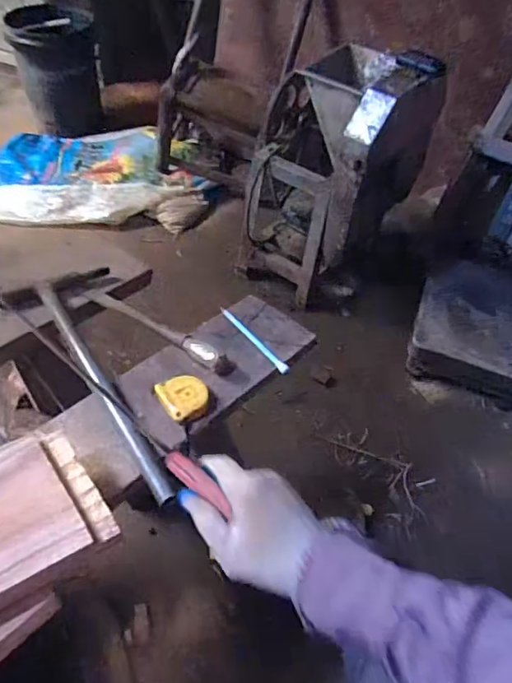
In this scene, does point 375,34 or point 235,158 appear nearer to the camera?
point 375,34

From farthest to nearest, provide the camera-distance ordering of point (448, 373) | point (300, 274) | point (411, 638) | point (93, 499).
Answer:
point (300, 274), point (448, 373), point (93, 499), point (411, 638)

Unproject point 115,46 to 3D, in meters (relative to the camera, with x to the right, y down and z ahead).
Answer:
(-0.549, -1.153, 1.984)

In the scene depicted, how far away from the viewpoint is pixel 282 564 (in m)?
0.397

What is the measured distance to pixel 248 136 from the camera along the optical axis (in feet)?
6.033

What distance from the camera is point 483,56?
1478 mm

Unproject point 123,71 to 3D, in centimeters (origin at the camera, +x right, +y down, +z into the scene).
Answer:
(-52.9, -107.6, 201.9)

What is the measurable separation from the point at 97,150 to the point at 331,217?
45.18 inches

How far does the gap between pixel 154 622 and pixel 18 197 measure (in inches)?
54.80

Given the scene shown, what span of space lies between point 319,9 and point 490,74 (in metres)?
0.559

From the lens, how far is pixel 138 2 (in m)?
1.923

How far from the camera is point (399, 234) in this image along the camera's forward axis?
5.525 ft

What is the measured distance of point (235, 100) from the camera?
1810 mm

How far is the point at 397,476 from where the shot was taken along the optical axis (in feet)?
3.562

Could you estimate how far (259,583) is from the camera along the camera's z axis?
401 mm

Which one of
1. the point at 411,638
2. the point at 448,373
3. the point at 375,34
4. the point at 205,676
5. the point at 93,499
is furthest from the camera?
the point at 375,34

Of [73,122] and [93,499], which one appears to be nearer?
[93,499]

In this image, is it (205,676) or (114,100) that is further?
(114,100)

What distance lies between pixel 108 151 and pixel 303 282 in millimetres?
1020

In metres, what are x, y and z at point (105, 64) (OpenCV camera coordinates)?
(-0.594, -1.095, 2.006)

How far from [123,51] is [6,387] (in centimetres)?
148.1

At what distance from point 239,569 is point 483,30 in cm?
164.7

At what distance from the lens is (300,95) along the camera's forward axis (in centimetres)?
128.0
